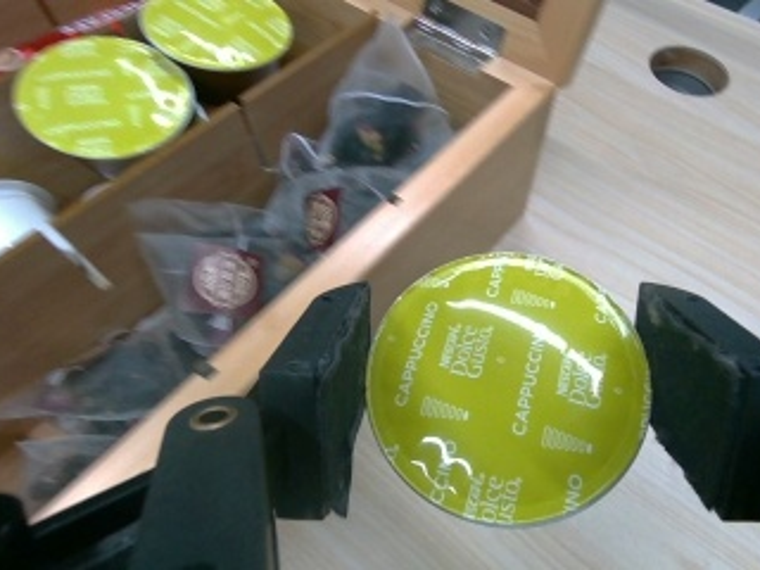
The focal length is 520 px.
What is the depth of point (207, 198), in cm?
18.5
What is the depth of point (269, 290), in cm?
14.7
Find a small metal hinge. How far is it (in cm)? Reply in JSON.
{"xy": [452, 29], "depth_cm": 20.2}
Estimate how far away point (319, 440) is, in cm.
6.6
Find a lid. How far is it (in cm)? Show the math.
Location: (509, 383)
Endpoints: (369, 389), (649, 389)
Size in pixels = 649 - 369 = 280 px
True size ≈ 4.3 cm
Distance = focal length · true size / size in pixels = 520 · 4.3 / 280 = 8.0 cm
